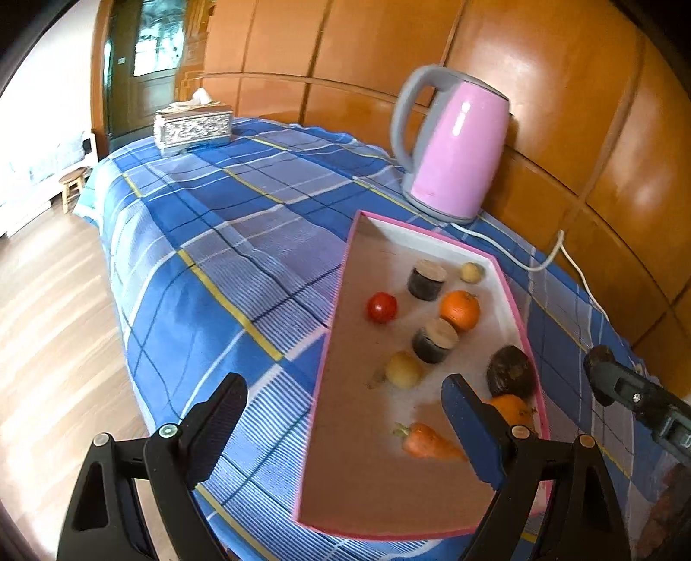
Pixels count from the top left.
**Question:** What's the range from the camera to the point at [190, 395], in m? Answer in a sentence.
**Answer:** Along the camera's viewing axis, the point at [190, 395] is 0.176 m out.

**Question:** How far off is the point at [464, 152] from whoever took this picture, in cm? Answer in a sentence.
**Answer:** The distance between the lens and the point at [464, 152] is 31.0 cm.

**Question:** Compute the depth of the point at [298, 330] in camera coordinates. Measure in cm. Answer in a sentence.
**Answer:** The estimated depth of the point at [298, 330] from the camera is 19.8 cm.

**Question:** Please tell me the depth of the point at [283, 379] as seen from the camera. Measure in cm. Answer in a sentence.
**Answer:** The z-distance from the camera to the point at [283, 379] is 17.2 cm.

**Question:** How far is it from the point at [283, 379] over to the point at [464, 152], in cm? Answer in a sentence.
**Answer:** The point at [283, 379] and the point at [464, 152] are 36.9 cm apart.

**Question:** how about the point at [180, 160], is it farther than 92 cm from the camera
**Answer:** Nope.

